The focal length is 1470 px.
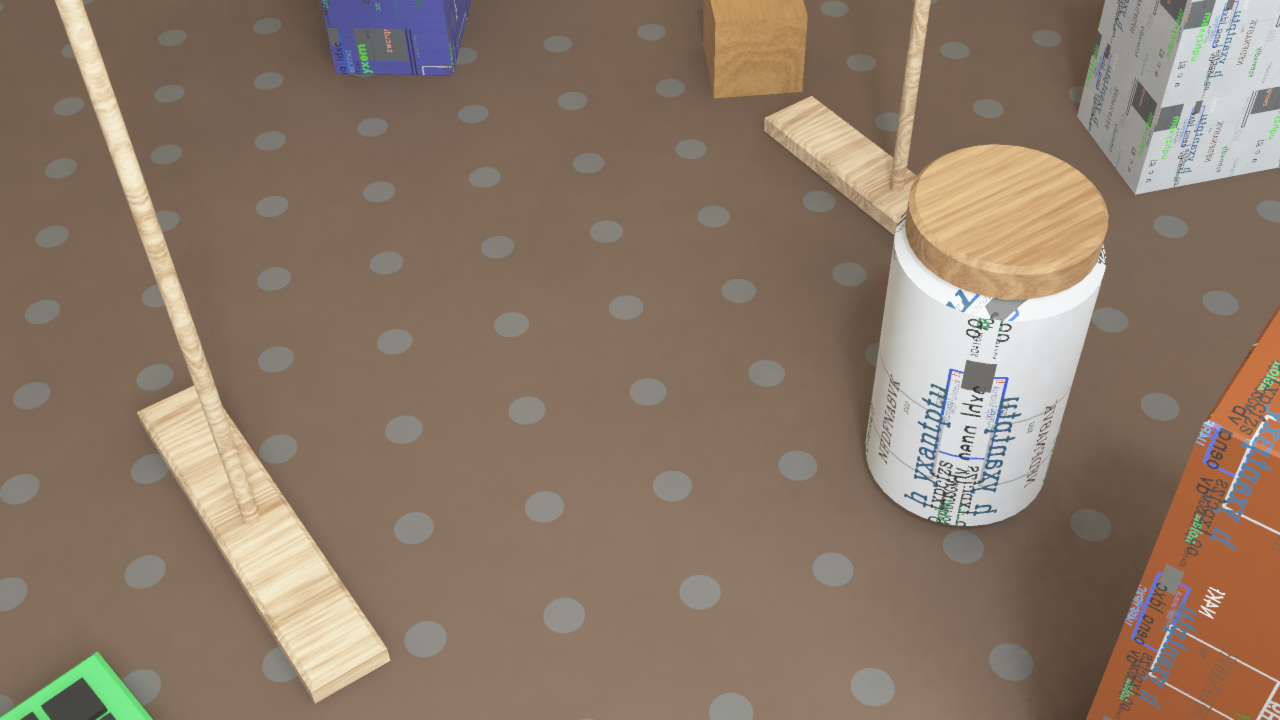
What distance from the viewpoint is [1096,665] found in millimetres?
525

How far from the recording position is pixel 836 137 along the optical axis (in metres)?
0.71

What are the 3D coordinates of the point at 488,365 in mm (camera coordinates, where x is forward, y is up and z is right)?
(631, -2, -65)

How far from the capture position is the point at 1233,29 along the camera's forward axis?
636 mm

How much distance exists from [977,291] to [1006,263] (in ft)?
0.05

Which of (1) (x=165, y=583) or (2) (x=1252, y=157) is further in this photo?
(2) (x=1252, y=157)

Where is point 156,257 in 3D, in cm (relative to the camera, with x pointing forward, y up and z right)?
(45.9, 3.2, -15.1)

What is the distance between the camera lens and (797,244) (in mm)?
679

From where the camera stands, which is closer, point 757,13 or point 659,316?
point 659,316

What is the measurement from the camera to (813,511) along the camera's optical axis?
57.4 centimetres

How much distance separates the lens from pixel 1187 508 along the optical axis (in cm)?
35.9

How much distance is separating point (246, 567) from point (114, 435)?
105 millimetres

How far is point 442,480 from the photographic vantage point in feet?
1.93

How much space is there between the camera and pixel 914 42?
0.62m

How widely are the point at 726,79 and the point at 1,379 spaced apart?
371mm

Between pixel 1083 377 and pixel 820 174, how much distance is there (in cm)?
16.5

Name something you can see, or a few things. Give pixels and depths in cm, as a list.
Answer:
- cube (754, 46): 73.5 cm

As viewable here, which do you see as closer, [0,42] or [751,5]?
[751,5]
